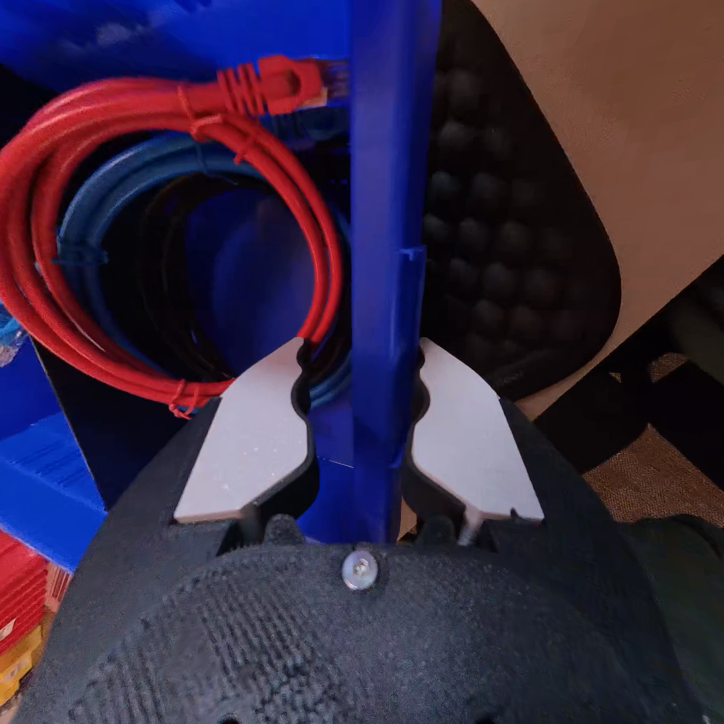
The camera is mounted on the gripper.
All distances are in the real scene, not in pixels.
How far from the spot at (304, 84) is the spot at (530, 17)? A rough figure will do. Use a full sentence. Going straight from the spot at (530, 17) to the spot at (304, 84) covers 10 cm.
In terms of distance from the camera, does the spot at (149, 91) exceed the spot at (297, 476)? yes
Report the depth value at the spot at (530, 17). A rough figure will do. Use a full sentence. The camera is separated from the spot at (530, 17) by 11 cm.
